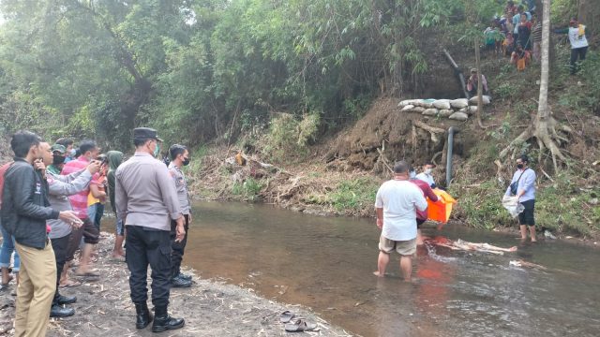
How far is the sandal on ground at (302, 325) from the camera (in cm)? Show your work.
Opposite edges: (284, 326), (317, 325)
Physical size ≈ 34.0 cm
Size in the image = √((317 - 284)² + (326 - 325)²) = 33 px
Focal length ≈ 440 px
Distance = focal length × physical size / size in the image = 440 × 34.0 / 33 = 453.3 cm
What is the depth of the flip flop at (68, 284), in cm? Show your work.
Opposite edges: (59, 284), (81, 283)
Physical size ≈ 29.2 cm
Size in the image = √((81 - 59)² + (284 - 283)²) = 22 px
Distance = focal length × physical size / size in the image = 440 × 29.2 / 22 = 584.0 cm
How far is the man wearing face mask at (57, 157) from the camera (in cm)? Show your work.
Opposite edges: (60, 144), (54, 174)
Physical size ≈ 38.4 cm
Size in the image = √((60 - 54)² + (174 - 144)²) = 31 px
Distance = focal length × physical size / size in the image = 440 × 38.4 / 31 = 545.0 cm
